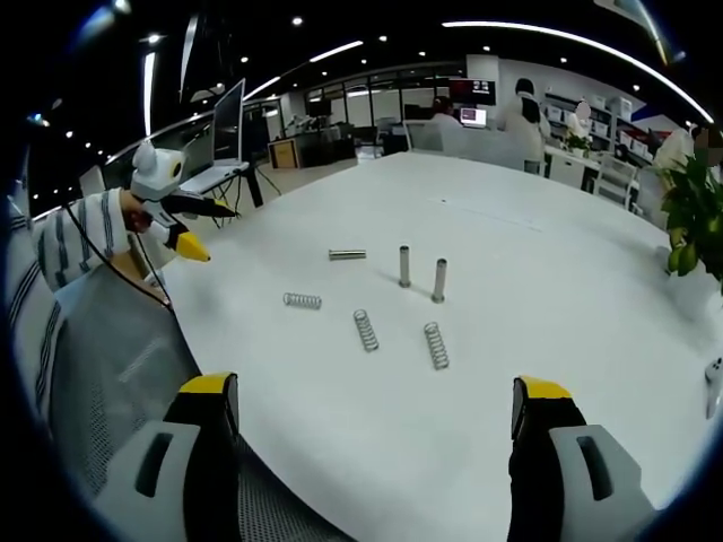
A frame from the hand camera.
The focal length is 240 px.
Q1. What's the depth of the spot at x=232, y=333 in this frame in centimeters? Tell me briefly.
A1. Estimated at 27.4 cm.

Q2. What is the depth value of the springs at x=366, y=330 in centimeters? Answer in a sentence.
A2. It's 26.4 cm away.

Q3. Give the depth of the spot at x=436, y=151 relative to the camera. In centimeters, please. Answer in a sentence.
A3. It's about 203.3 cm away.

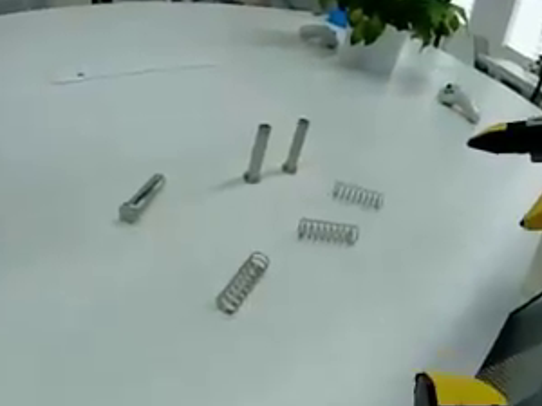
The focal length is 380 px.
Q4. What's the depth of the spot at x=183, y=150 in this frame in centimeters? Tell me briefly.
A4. Estimated at 38.6 cm.

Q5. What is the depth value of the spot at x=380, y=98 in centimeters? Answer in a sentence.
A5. It's 71.2 cm away.

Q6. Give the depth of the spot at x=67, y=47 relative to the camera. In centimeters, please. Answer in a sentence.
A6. It's about 58.5 cm away.

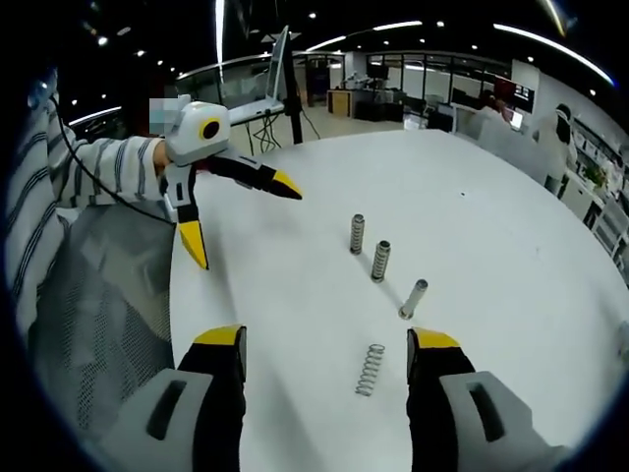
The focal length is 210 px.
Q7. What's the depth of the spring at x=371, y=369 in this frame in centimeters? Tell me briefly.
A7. Estimated at 16.8 cm.

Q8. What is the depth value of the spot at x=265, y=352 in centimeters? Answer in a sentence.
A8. It's 18.4 cm away.

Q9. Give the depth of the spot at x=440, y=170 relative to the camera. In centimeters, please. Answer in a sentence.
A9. It's about 48.0 cm away.

